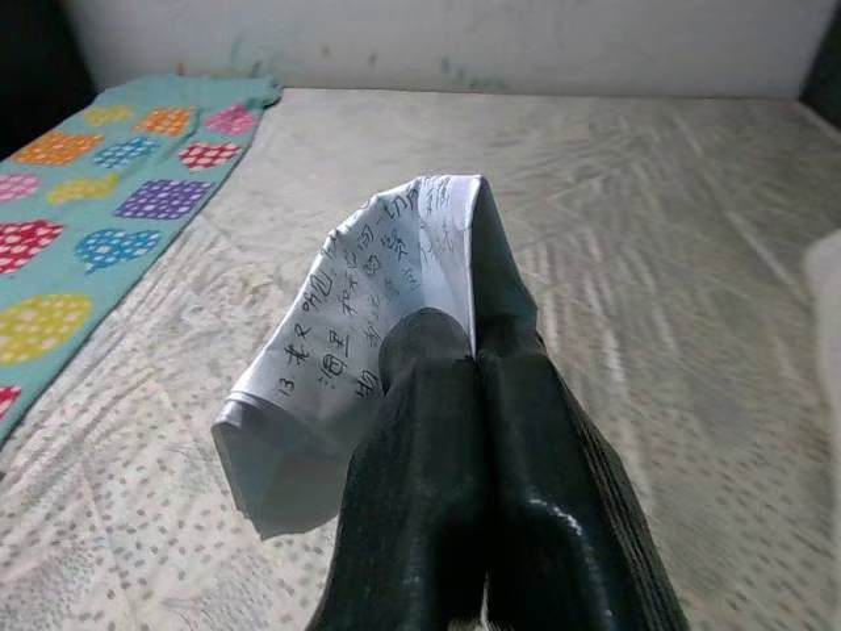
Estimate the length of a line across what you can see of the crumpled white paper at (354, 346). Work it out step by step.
Actual span ≈ 7.1 cm
Edges: (234, 496), (478, 193)
Span in the image = √((478 - 234)² + (496 - 193)²) = 389 px
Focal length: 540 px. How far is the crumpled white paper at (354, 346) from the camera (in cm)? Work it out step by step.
Distance from the camera = focal length × actual span / span in the image = 540 × 7.1 / 389 = 9.9 cm
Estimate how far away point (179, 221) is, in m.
0.89
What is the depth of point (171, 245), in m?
0.84
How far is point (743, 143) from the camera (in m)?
1.07
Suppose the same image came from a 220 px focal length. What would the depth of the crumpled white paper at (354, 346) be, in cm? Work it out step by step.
Distance from the camera = focal length × actual span / span in the image = 220 × 7.1 / 389 = 4.0 cm
